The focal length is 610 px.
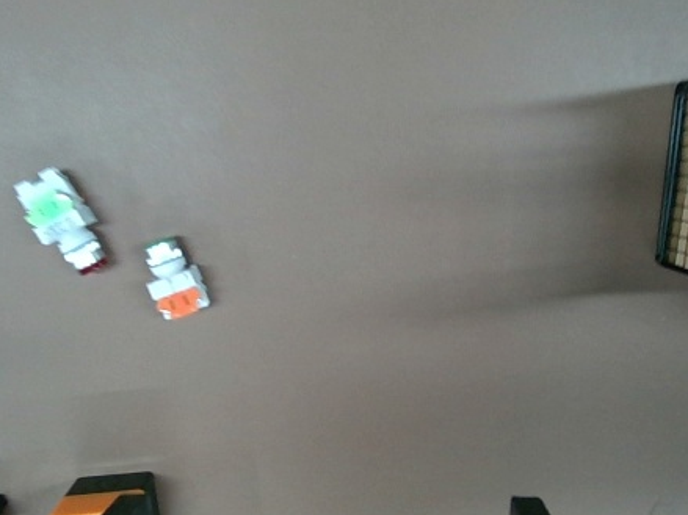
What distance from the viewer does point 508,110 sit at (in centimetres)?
50.7

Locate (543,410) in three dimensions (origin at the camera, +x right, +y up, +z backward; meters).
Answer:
(0.188, -0.145, -0.556)

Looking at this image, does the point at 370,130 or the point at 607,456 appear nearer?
the point at 370,130

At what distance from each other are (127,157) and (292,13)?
173mm

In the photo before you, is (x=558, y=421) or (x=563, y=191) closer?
(x=563, y=191)

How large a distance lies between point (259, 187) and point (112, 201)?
120 mm

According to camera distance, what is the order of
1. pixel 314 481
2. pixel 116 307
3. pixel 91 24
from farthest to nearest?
pixel 314 481 > pixel 116 307 > pixel 91 24

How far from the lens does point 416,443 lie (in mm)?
556

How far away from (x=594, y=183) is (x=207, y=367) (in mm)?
373

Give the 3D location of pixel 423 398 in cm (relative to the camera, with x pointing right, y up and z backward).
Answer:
(7.4, -13.0, -54.8)

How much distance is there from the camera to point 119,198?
1.654 feet

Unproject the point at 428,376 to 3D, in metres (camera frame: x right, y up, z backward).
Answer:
(0.077, -0.109, -0.544)

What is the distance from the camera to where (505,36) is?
49.7 cm

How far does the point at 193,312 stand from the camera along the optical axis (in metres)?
0.523

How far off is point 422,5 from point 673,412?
1.440 feet

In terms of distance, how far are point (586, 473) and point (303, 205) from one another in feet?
1.236

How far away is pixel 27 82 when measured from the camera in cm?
48.6

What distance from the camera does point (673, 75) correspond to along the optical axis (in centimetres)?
50.8

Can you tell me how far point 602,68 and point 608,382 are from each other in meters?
0.282

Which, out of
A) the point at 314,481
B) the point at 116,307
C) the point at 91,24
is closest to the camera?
the point at 91,24

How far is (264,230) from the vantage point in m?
0.514

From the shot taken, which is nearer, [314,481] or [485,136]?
[485,136]

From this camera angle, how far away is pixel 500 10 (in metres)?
0.493
